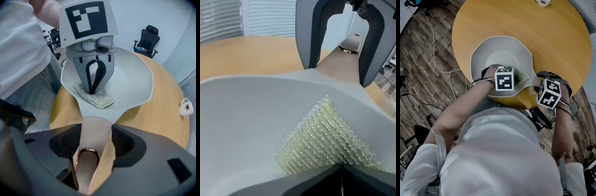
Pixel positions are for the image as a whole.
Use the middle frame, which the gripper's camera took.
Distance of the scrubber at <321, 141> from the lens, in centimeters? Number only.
11

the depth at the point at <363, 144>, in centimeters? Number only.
10

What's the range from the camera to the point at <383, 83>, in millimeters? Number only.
1555

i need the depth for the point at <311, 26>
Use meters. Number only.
0.11

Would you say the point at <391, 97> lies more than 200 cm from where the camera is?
No.

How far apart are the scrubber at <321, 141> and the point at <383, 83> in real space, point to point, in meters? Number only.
2.03

